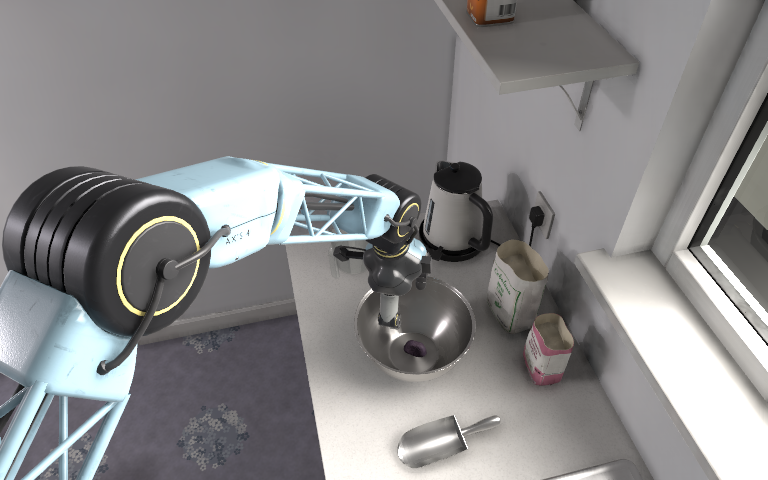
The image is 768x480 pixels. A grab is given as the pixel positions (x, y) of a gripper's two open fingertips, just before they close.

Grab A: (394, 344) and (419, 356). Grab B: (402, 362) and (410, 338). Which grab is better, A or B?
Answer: B

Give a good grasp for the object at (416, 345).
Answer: [[396, 350], [434, 354]]

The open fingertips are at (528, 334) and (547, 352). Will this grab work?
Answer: No

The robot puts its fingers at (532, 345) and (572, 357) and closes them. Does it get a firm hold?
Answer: No

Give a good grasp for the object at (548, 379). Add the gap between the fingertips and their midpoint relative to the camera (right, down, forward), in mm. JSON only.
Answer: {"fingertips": [[524, 338], [548, 344]], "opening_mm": 49, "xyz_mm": [319, 212, 1229]}

